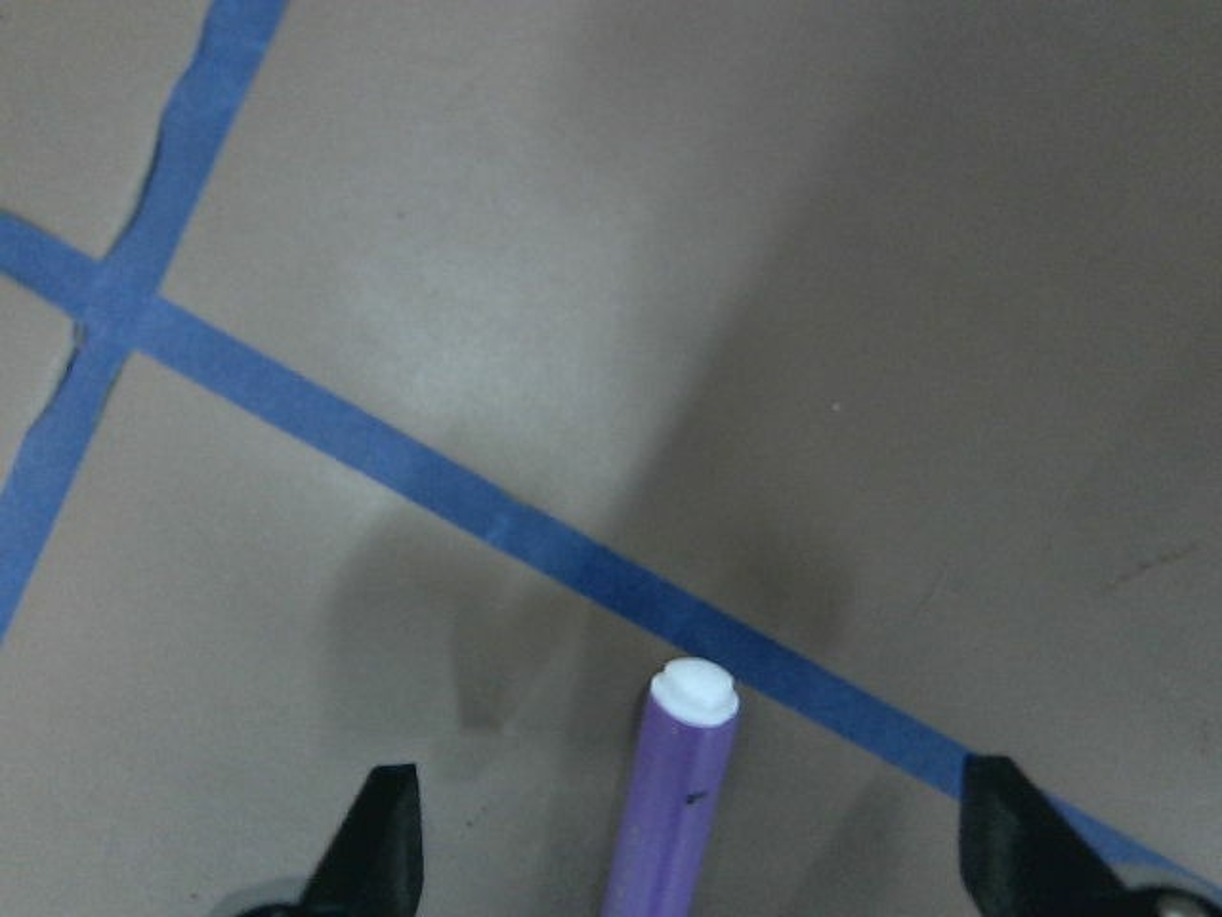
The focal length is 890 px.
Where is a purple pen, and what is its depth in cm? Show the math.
Position in the image: (673, 812)
Edges: (629, 783), (717, 801)
Apparent size = sqrt((717 - 629)^2 + (801 - 783)^2) = 90 px
Physical size: about 1.5 cm
Distance from the camera = focal length * physical size / apparent size = 890 * 1.5 / 90 = 14.8 cm
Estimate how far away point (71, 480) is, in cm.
15.1
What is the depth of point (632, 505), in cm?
15.1
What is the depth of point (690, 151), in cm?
13.6
